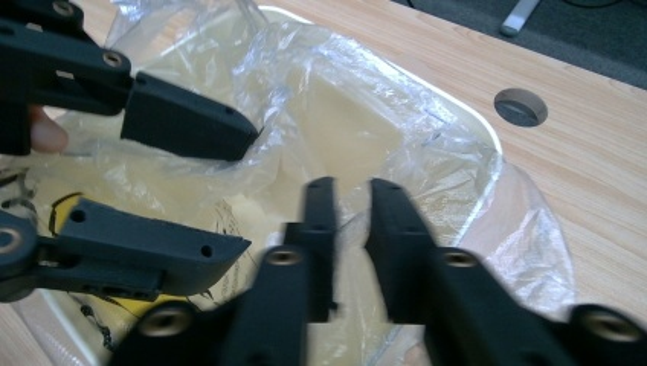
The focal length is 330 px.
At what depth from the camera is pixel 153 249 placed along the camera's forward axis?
59 mm

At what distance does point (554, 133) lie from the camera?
30.6cm

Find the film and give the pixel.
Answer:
(366, 98)

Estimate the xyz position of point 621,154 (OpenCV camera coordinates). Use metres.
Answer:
(0.266, -0.025, 0.293)

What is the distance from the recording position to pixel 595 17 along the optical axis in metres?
1.346

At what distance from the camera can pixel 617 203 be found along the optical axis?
0.270 m

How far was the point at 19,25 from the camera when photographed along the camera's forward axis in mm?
88

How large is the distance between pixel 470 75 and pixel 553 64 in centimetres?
9.0

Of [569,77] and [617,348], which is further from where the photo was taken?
[569,77]

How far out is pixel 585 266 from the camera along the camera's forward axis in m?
0.247

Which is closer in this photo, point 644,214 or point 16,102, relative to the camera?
point 16,102

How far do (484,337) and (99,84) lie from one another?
11.4cm

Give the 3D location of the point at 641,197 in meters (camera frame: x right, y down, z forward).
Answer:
(0.263, 0.012, 0.273)

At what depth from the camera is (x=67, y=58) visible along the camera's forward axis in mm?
82

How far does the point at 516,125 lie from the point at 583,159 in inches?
2.44

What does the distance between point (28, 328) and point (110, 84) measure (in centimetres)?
24.5

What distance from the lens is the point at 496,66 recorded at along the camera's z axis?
351 millimetres

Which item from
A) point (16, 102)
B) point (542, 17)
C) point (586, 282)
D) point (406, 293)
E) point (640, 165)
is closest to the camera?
point (406, 293)
